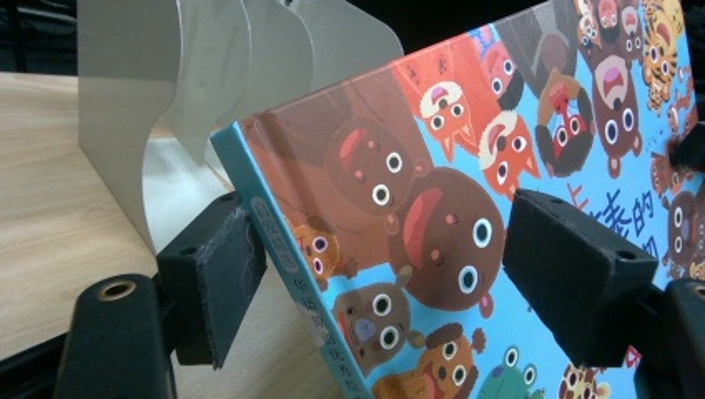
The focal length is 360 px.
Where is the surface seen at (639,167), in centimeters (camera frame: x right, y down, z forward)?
(14.7, -1.7, 18.4)

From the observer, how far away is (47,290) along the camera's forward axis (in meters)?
0.195

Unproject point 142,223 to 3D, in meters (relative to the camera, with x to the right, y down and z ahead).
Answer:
(-0.139, 0.016, 0.237)

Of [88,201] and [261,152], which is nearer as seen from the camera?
[261,152]

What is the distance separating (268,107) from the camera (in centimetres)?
31.3

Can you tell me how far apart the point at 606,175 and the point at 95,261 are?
0.285m

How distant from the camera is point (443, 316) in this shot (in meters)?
0.097

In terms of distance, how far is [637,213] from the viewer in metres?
0.183

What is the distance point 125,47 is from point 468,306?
8.41 inches

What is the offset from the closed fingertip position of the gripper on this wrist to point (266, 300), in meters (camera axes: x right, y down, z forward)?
(-0.068, 0.060, 0.131)

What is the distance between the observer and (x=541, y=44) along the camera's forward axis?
0.441 feet

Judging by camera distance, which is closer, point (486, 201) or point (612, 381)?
point (486, 201)

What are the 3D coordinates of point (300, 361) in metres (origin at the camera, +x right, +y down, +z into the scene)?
(-0.032, 0.099, 0.220)

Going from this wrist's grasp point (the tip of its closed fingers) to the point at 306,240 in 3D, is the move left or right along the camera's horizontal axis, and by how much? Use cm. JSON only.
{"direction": "left", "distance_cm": 1.9}

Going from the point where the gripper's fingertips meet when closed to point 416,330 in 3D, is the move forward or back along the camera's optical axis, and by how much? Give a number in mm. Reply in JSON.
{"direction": "back", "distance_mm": 21}

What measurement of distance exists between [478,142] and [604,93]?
10.8 centimetres

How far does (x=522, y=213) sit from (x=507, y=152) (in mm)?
37

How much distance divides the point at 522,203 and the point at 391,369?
5.1 centimetres

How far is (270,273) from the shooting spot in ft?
0.861

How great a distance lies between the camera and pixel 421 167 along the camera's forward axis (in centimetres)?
9.4

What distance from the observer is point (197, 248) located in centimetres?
6.6

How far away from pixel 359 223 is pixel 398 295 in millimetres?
21

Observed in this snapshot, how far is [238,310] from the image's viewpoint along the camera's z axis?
0.080 m

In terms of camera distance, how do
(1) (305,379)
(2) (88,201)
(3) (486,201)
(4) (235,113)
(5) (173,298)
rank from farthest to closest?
(4) (235,113)
(2) (88,201)
(1) (305,379)
(3) (486,201)
(5) (173,298)

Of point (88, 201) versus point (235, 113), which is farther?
point (235, 113)

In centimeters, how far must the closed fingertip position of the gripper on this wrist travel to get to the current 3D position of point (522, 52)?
7.8

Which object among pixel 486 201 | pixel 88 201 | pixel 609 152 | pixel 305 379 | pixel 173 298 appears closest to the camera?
pixel 173 298
